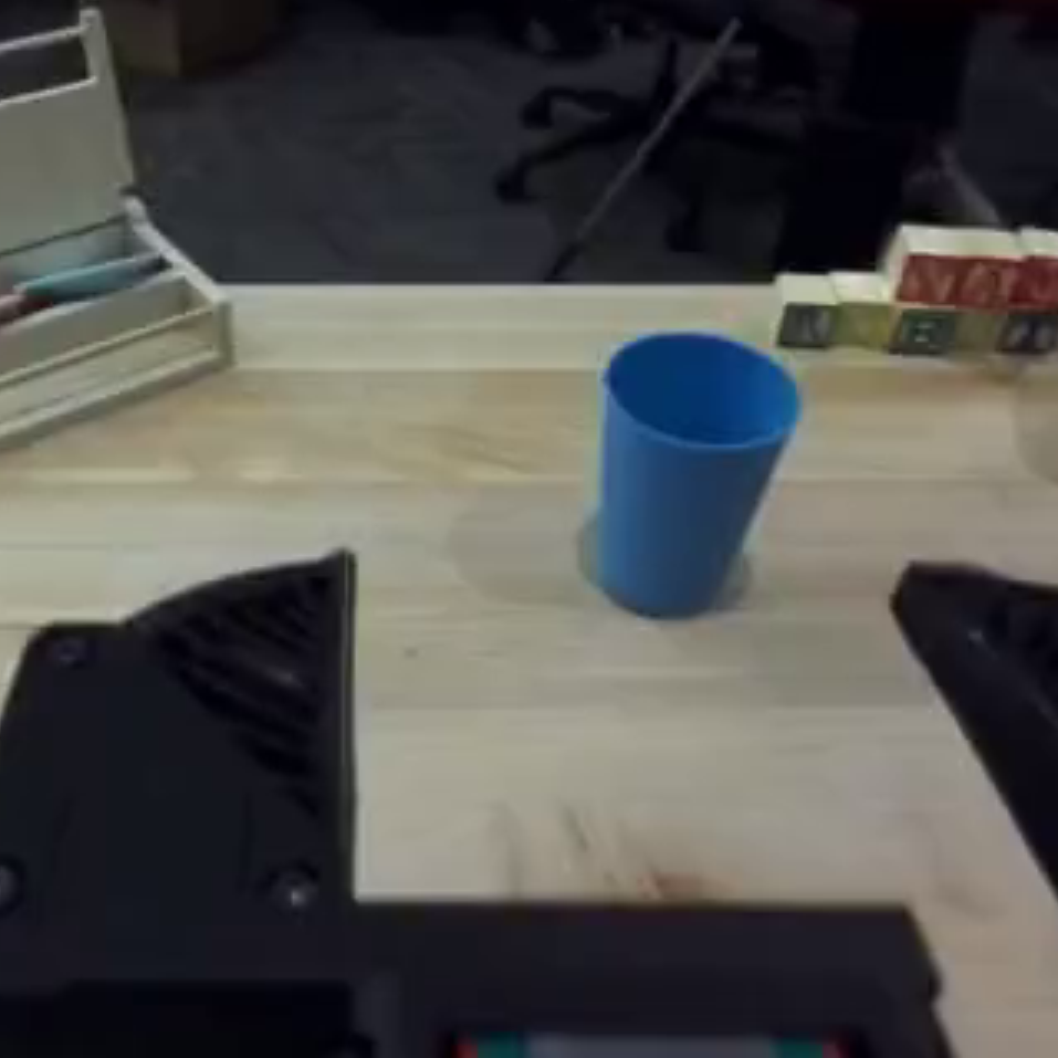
Need the cup at pixel <688, 472>'s length. Answer: Roughly 11.8 centimetres at its longest.
Give your best guess for how wide the cup at pixel <688, 472> is. Answer: It's about 6.5 centimetres across.
depth from camera for the cup at pixel <688, 472> Answer: Its depth is about 44.7 centimetres.
